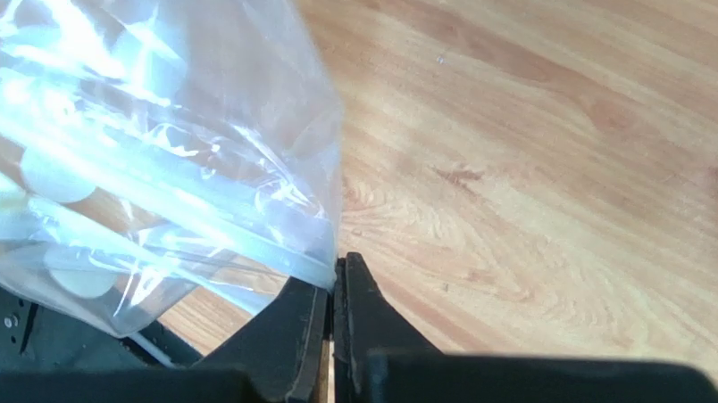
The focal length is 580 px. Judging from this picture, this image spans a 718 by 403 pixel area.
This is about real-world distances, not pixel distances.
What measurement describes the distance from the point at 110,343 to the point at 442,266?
0.276 m

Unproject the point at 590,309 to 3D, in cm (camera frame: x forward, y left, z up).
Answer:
(28.8, -11.3, -5.3)

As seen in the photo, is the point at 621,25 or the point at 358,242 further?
the point at 358,242

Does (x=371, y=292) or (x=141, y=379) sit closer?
(x=141, y=379)

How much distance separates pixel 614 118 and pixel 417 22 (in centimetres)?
10.3

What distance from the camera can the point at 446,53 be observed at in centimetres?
28.7

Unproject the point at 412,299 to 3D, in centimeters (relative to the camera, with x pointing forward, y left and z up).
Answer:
(32.5, -2.9, -5.5)

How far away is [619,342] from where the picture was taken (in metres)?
0.286

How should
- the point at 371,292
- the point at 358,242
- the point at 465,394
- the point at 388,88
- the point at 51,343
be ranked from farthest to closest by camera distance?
the point at 51,343 → the point at 358,242 → the point at 388,88 → the point at 371,292 → the point at 465,394

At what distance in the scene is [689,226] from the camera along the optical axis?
262mm

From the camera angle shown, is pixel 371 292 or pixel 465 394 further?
pixel 371 292

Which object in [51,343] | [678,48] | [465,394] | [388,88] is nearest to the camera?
[465,394]

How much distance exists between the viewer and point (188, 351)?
1.372 ft

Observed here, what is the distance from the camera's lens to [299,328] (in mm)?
91

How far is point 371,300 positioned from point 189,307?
0.318 metres

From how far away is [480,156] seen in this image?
11.49 inches

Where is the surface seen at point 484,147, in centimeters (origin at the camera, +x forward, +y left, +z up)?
(29.0, -6.2, 2.7)

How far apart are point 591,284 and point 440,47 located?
13.8 centimetres

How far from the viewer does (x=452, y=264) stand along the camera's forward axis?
1.020ft

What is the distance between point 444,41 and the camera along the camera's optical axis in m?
0.286

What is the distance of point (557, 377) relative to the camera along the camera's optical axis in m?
0.034

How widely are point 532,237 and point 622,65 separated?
90mm

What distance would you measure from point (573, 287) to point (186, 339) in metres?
0.261
